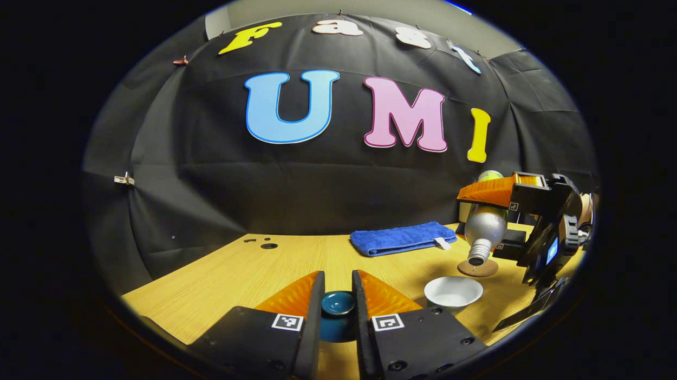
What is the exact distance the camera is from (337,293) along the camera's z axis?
0.350ft

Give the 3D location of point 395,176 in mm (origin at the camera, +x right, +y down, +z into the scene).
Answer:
(212, -58, 617)

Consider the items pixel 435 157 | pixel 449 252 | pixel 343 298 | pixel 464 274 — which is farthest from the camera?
pixel 435 157

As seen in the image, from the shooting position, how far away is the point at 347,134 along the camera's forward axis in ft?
1.830

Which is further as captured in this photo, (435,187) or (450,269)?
(435,187)

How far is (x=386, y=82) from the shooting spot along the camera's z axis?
1.712ft

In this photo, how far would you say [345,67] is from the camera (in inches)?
19.43

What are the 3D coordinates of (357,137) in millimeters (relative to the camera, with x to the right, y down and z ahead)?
(64, -204, 565)

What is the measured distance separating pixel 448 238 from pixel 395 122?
1.603 feet

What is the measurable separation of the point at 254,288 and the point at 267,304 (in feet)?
0.745

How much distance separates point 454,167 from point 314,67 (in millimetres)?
735

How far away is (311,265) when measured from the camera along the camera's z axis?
0.366 metres

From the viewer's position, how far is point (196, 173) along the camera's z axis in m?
0.493

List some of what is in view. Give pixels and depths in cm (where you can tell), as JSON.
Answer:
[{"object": "wooden table", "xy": [220, 275], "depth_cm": 25.0}, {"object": "folded blue towel", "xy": [401, 238], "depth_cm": 49.2}, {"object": "round brown coaster", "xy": [488, 270]}, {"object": "white teacup", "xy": [453, 291], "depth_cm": 15.3}, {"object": "water bottle", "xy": [485, 228]}, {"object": "teal teacup lid", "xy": [338, 307], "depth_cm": 9.2}]

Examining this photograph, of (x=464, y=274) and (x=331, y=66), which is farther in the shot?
(x=331, y=66)

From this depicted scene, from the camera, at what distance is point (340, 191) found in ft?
1.981

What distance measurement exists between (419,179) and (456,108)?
440mm

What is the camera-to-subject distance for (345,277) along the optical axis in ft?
1.014
